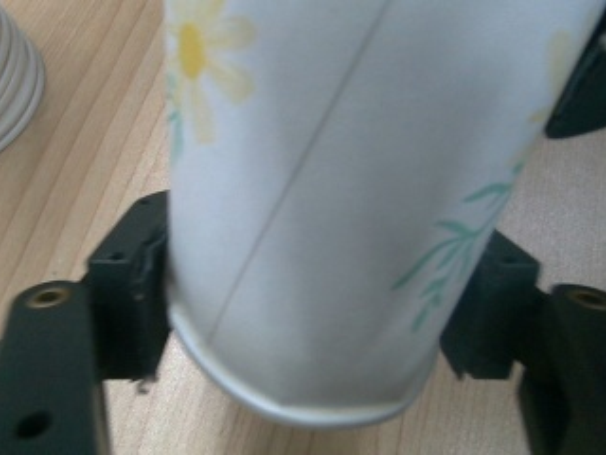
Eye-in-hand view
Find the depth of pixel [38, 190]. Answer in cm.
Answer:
14.5
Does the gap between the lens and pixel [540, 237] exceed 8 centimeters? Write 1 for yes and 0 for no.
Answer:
1
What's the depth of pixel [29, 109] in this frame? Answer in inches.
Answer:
6.0
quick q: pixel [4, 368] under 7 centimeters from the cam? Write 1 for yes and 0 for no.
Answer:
1
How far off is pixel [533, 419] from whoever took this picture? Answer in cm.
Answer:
6.3
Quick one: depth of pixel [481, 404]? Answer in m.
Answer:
0.121
